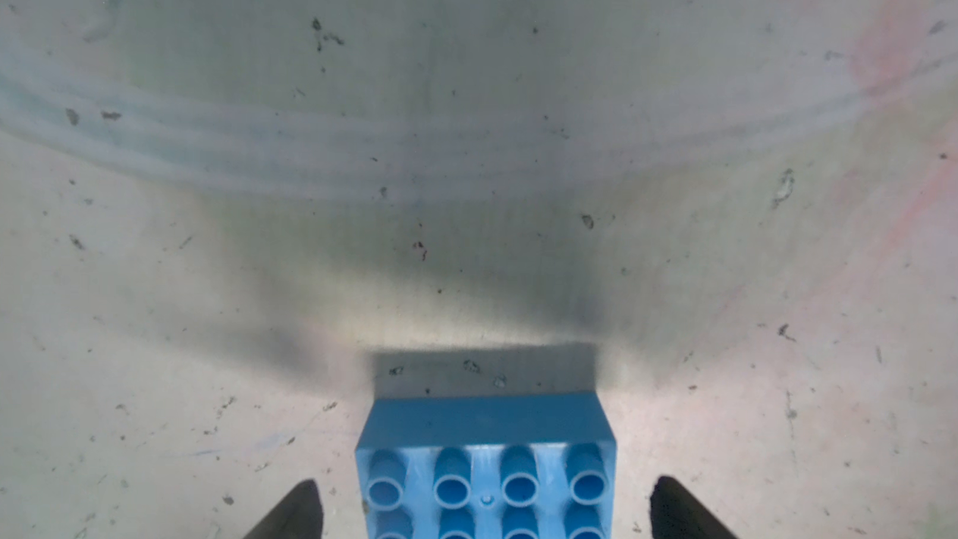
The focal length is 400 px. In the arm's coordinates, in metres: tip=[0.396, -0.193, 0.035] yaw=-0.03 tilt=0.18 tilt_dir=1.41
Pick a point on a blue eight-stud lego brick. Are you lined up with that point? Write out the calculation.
Blue eight-stud lego brick: at (487, 493)
Where the gripper would land: (485, 467)
Gap right in the image ≈ 0.000 m
Gap up in the image ≈ -0.008 m
Image right, in the arm's axes = (cos(yaw), sin(yaw)) = (cos(-0.03), sin(-0.03)) = (1.000, -0.030)
Image up, in the arm's axes = (-sin(yaw), cos(yaw)) = (0.030, 1.000)
Move = gap right * image right + gap up * image up = 0.000 * (1.000, -0.030) + (-0.008) * (0.030, 1.000) = (0.000, -0.008) m
New position = tip + move = (0.396, -0.193) + (0.000, -0.008) = (0.396, -0.201) m
Length of the move = sqrt(0.000^2 + (-0.008)^2) = 0.008 m
Lined up (within 0.02 m)? 0.008 < 0.02, so yes
